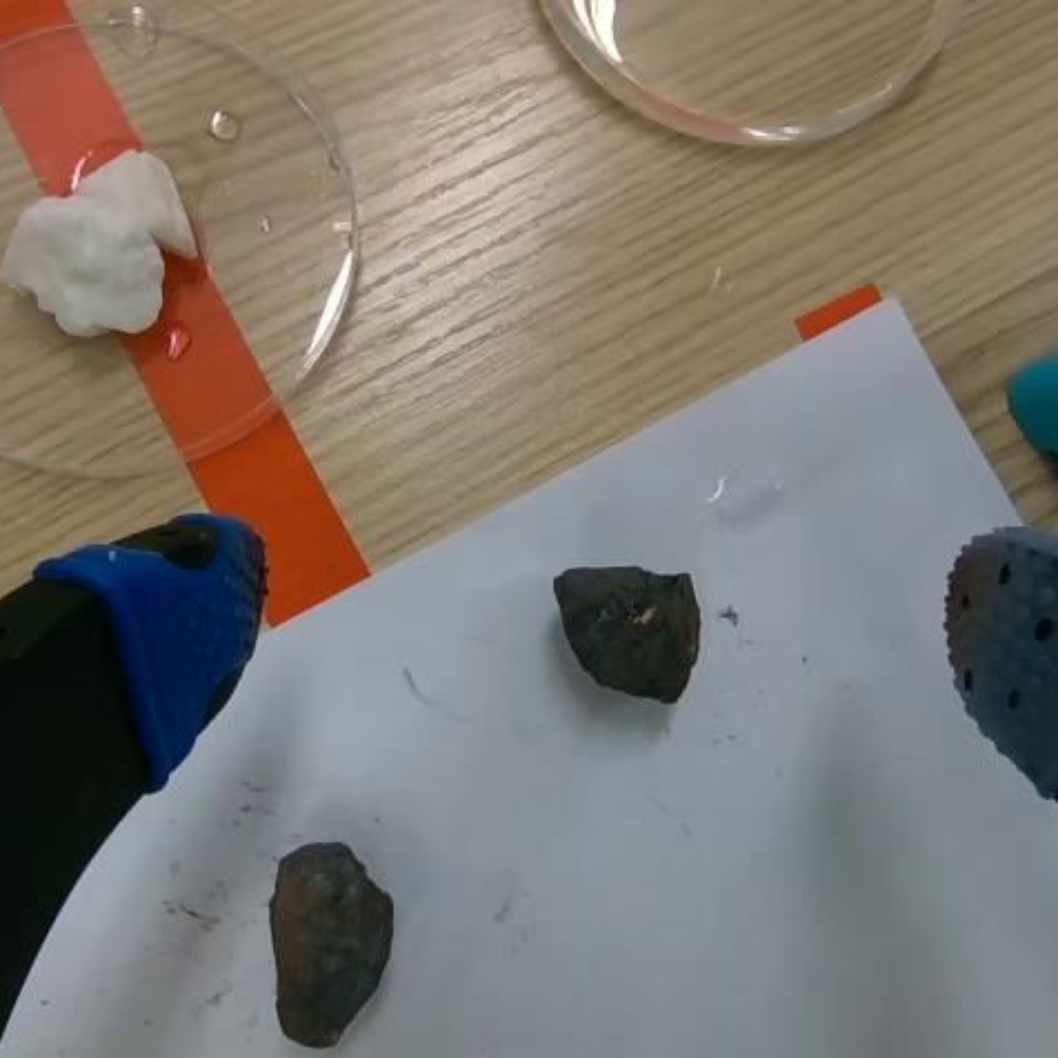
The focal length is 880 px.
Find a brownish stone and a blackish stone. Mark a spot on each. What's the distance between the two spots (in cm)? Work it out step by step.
Brownish stone: at (330, 939), depth ~ 13.2 cm
Blackish stone: at (632, 630), depth ~ 14.4 cm
Difference across the image ~ 6.6 cm
Depth difference = 14.4 - 13.2 = 1.2 cm
Total distance = sqrt(difference across the image**2 + depth difference**2) = sqrt(6.6**2 + 1.2**2) = 6.7 cm
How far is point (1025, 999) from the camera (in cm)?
15.8
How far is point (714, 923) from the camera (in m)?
0.155
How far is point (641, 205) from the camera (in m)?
0.175
